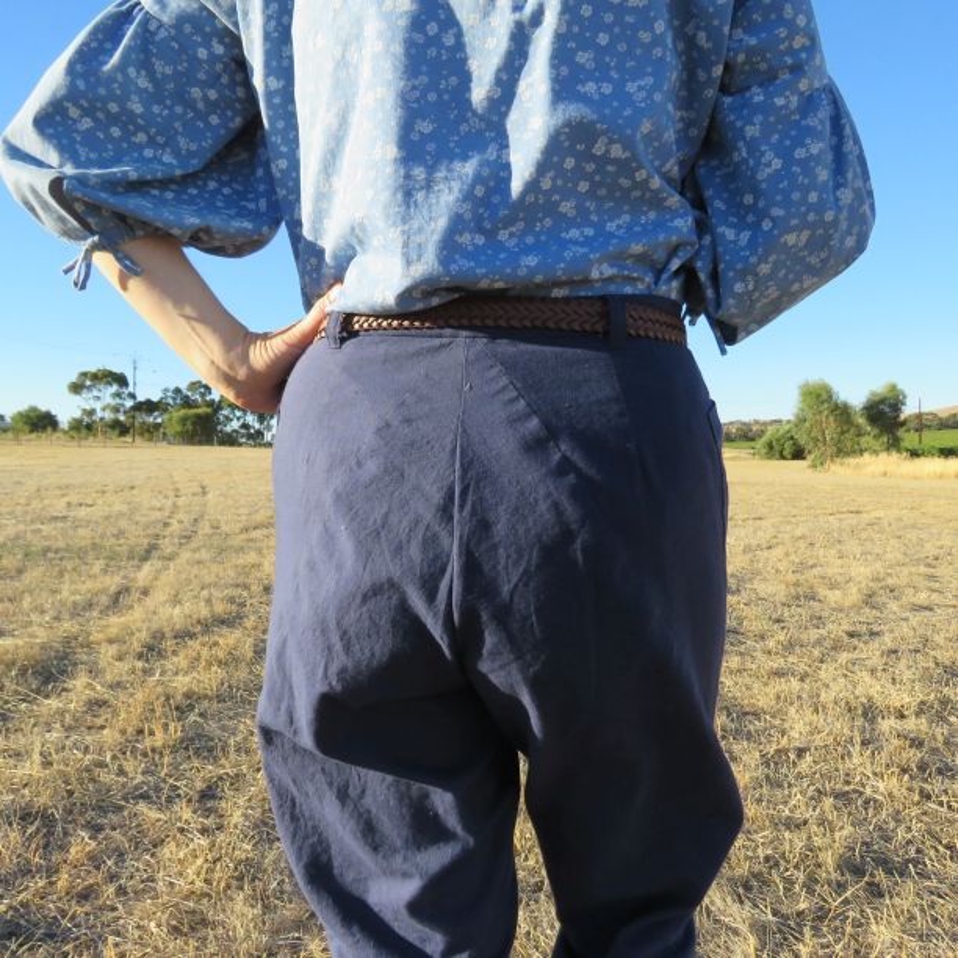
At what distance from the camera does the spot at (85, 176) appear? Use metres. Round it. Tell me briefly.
The depth is 1.3 m.
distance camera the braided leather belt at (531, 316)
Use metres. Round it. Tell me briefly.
Depth: 1.2 m.
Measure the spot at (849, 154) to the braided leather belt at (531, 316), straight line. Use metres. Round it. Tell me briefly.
0.4 m or so.
